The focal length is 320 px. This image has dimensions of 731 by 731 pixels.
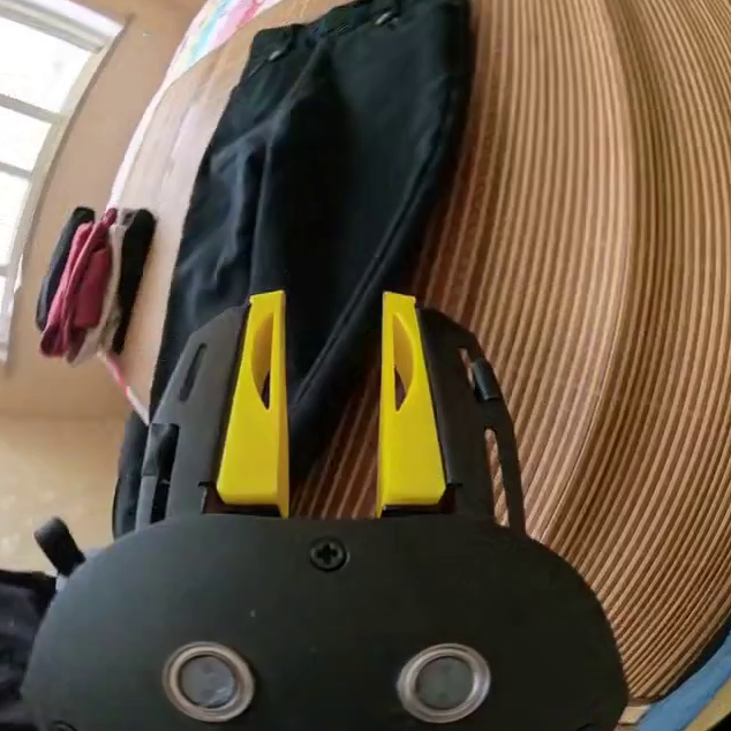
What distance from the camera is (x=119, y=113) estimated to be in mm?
888

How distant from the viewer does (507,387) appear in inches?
7.26

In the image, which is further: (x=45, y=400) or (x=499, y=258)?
(x=45, y=400)

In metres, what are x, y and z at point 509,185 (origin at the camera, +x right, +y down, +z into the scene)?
(0.099, -0.115, 0.183)

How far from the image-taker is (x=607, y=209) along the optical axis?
15.0 cm

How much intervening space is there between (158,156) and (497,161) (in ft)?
2.568

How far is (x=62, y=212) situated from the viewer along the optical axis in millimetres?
909

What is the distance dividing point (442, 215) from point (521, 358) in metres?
0.110

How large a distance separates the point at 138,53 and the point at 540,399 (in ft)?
6.383

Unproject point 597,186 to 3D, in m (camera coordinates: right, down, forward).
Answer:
(0.148, -0.101, 0.151)

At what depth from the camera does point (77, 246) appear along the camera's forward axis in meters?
0.440

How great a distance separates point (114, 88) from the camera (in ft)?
2.647

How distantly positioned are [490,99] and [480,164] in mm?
62

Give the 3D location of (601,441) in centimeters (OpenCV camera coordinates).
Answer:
(13.0, 4.6, 15.4)

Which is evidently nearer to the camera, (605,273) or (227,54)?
(605,273)

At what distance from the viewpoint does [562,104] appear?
0.509ft

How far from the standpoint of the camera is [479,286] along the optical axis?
195mm

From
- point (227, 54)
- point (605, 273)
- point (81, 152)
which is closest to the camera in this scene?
point (605, 273)

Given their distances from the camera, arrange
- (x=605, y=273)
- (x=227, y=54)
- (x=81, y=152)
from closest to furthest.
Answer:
(x=605, y=273) < (x=227, y=54) < (x=81, y=152)

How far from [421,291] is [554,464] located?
0.449ft

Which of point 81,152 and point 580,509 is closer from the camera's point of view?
point 580,509

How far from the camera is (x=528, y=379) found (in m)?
0.179

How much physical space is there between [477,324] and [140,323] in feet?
1.814
